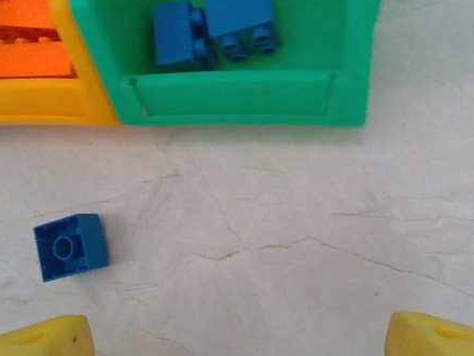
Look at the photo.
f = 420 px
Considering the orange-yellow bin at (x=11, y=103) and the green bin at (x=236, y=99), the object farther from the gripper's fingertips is the orange-yellow bin.
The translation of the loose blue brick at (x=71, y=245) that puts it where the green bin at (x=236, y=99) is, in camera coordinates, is 9.0 cm right, 7.3 cm up and 4.0 cm back.
